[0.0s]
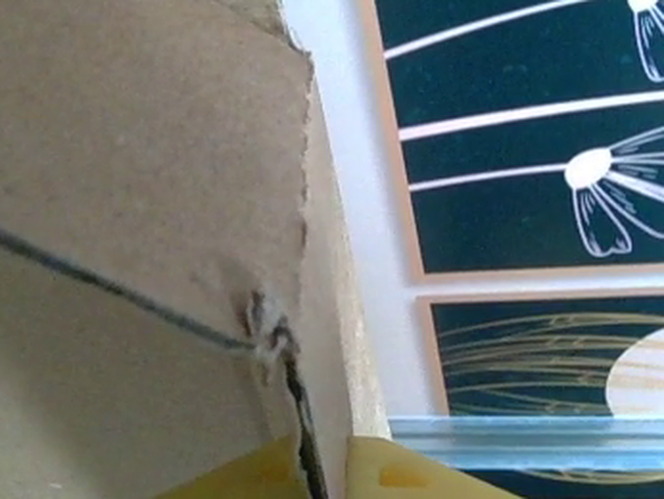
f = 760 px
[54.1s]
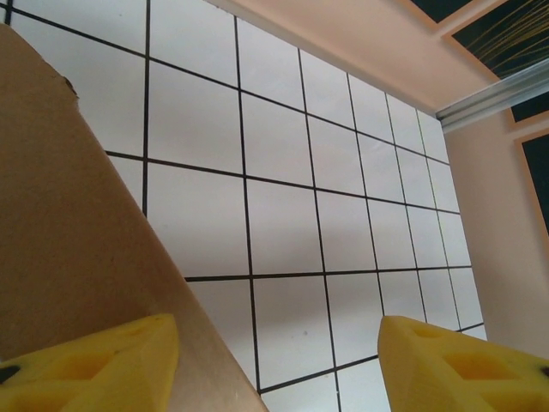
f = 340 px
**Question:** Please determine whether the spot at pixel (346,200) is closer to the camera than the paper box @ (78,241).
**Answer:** no

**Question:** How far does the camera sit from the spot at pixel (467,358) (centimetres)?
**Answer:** about 7.2 centimeters

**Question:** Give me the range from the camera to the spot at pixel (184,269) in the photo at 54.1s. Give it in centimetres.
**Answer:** about 28.2 centimeters

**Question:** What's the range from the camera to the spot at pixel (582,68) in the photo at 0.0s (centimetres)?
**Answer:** about 49.8 centimeters

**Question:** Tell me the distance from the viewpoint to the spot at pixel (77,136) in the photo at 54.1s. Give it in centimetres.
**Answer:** about 10.3 centimeters

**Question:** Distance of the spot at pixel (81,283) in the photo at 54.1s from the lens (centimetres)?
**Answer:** about 9.3 centimeters

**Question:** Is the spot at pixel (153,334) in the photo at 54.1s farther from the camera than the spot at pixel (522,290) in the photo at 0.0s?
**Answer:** no

